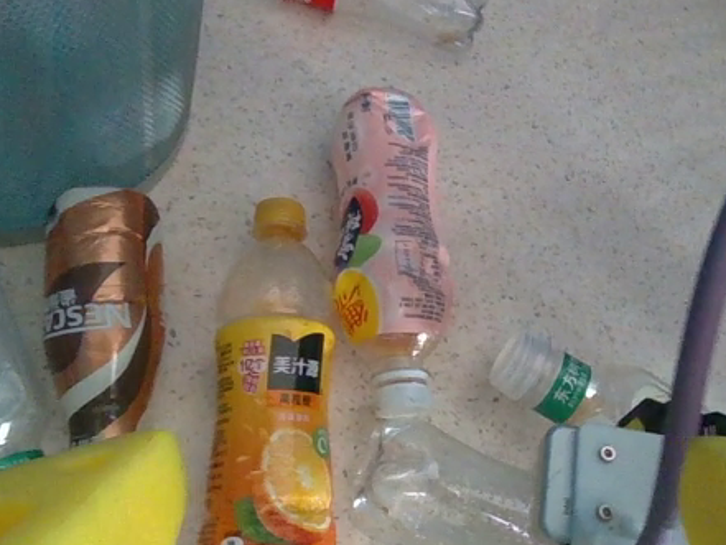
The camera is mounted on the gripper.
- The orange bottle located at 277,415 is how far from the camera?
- About 309 mm
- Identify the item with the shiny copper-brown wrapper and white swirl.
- It is a Nescafé coffee drink bottle.
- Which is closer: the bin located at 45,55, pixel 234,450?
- The bin located at 45,55
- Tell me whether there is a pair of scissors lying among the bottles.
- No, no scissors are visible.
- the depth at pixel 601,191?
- About 498 mm
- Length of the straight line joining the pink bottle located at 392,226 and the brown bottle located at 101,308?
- About 154 mm
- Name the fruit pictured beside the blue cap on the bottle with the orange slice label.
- It's an orange, but the cap is yellow-orange, not blue.
